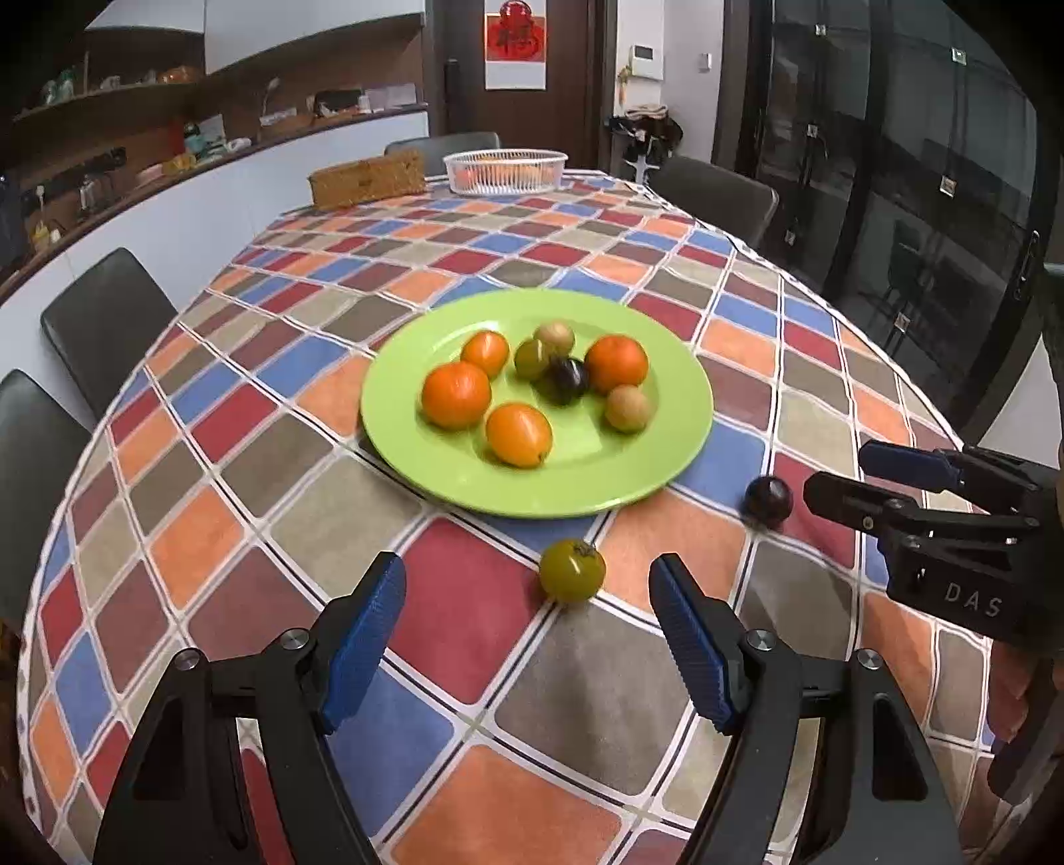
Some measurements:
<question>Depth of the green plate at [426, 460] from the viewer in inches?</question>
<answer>7.9</answer>
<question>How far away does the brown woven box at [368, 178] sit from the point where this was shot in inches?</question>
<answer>26.5</answer>
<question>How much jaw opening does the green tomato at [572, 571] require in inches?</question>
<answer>1.1</answer>
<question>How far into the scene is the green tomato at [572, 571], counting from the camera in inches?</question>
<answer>6.1</answer>
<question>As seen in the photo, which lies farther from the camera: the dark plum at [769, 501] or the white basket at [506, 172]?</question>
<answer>white basket</answer>
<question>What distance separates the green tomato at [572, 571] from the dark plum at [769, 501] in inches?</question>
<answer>4.4</answer>
